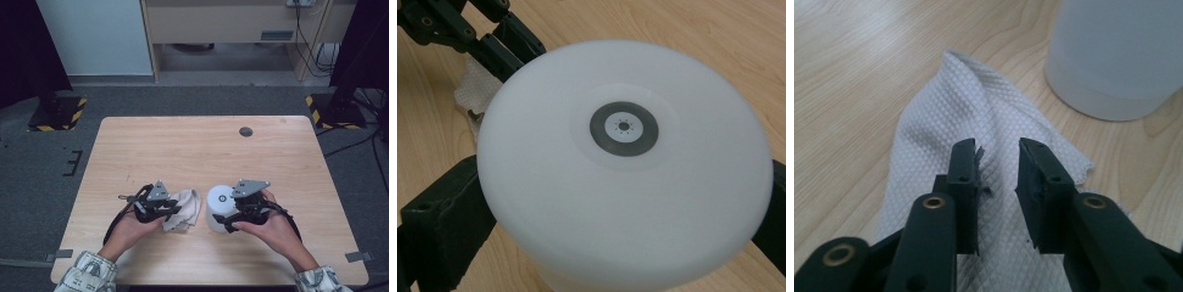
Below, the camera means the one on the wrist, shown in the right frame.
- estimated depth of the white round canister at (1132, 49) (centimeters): 12.4
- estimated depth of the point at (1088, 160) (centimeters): 15.5
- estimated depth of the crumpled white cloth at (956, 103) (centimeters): 12.8
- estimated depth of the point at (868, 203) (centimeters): 14.1
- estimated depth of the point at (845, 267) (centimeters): 5.1
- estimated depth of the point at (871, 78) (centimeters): 18.3
